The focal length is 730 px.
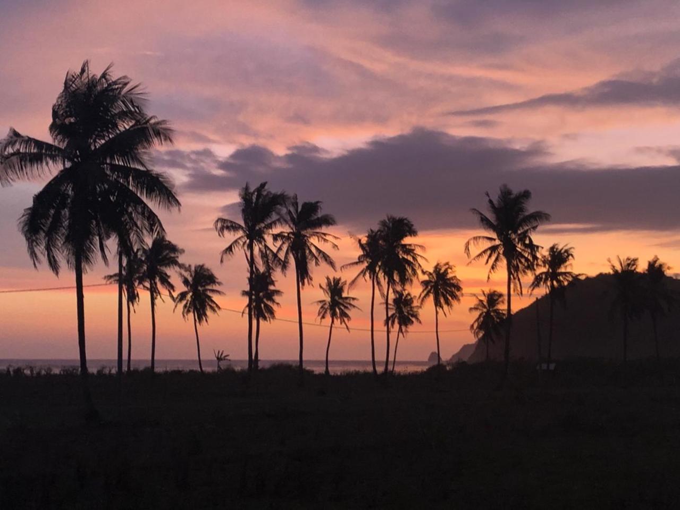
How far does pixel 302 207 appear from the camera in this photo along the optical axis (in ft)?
135

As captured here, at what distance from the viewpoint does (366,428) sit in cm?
2128

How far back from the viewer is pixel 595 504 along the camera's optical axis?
487 inches

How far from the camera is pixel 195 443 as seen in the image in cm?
1772

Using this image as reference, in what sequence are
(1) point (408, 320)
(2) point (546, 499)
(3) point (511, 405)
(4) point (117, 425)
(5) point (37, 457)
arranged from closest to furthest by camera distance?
(2) point (546, 499) < (5) point (37, 457) < (4) point (117, 425) < (3) point (511, 405) < (1) point (408, 320)

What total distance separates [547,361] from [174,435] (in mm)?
44051

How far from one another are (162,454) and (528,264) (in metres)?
29.7

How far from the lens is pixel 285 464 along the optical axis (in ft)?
52.0

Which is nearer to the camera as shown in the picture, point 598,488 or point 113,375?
point 598,488

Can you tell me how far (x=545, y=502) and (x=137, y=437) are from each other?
37.4 ft

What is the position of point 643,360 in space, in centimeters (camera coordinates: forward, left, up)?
(6360, -2628, -916)

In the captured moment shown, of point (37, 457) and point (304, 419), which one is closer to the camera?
point (37, 457)

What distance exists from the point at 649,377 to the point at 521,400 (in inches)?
1024

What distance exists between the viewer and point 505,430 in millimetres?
21002

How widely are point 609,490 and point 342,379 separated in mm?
37607

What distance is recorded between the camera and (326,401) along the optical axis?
3002cm

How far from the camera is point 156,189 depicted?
2269 centimetres

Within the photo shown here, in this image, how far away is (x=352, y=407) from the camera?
2748 cm

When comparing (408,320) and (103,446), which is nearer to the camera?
(103,446)

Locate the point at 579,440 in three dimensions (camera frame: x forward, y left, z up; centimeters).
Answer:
(1955, -638, -492)

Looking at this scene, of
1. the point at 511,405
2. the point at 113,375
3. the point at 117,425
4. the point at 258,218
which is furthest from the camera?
the point at 113,375

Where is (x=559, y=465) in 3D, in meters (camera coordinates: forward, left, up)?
(15.82, -4.72, -4.53)

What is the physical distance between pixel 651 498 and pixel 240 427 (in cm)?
1201
